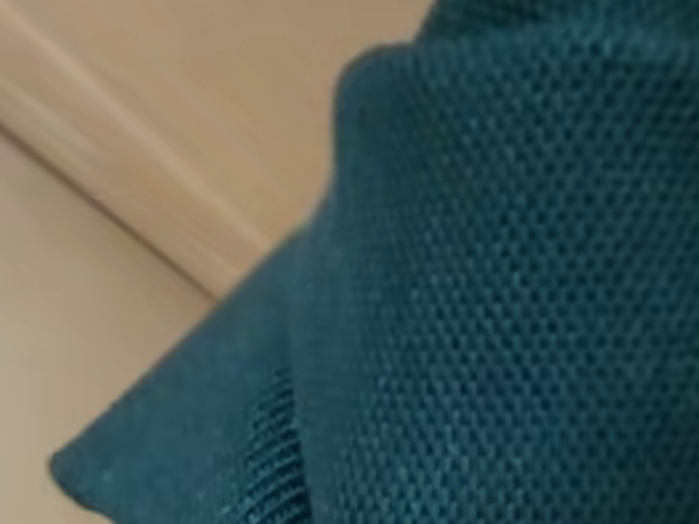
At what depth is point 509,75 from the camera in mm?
61

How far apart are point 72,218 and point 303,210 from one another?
143 millimetres

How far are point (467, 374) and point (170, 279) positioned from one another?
0.459 meters

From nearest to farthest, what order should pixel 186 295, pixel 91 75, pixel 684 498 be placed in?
pixel 684 498 → pixel 91 75 → pixel 186 295

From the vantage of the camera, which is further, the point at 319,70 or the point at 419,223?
the point at 319,70

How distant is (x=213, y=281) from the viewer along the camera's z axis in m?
0.482

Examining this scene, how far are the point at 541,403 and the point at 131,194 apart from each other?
39.8 centimetres

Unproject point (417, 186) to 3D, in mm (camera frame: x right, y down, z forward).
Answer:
(5, -6, 65)

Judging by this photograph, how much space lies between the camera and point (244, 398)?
0.255 ft

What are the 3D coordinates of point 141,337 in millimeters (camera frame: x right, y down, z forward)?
(-112, 42, 492)

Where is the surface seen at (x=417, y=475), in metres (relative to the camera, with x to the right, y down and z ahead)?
(0.005, 0.015, 0.059)

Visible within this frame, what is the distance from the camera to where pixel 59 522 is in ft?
1.494

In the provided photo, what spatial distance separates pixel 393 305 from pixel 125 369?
44.3cm

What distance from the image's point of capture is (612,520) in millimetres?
55

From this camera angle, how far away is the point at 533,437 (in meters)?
0.057

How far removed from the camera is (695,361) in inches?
2.25

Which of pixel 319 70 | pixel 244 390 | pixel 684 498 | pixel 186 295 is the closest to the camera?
pixel 684 498

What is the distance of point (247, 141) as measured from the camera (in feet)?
1.177

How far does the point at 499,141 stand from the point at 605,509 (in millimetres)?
26

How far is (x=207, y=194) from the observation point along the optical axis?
405mm

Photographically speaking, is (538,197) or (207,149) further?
(207,149)

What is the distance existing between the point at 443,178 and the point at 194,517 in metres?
0.036

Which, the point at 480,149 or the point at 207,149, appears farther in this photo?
the point at 207,149
